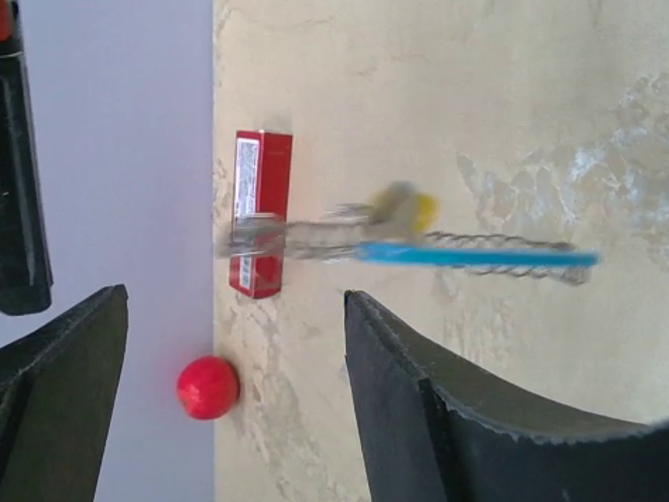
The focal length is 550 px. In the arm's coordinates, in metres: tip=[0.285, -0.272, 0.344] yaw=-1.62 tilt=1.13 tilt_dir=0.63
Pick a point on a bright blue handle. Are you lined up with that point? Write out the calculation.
Bright blue handle: at (455, 258)
Going straight down, the gripper lands at: (659, 227)
Error right in the picture ~ -0.146 m
Error up in the picture ~ -0.038 m
Picture right, in the arm's axes = (cos(yaw), sin(yaw)) = (cos(-1.62), sin(-1.62)) = (-0.049, -0.999)
Picture up, in the arm's axes = (-sin(yaw), cos(yaw)) = (0.999, -0.049)
Move = error right * picture right + error up * picture up = -0.146 * (-0.049, -0.999) + (-0.038) * (0.999, -0.049) = (-0.031, 0.148) m
Target = tip + move = (0.285, -0.272) + (-0.031, 0.148) = (0.254, -0.124) m
Length of the move = sqrt((-0.031)**2 + 0.148**2) = 0.151 m
Lined up (within 0.02 m)? 0.151 >= 0.02, so no
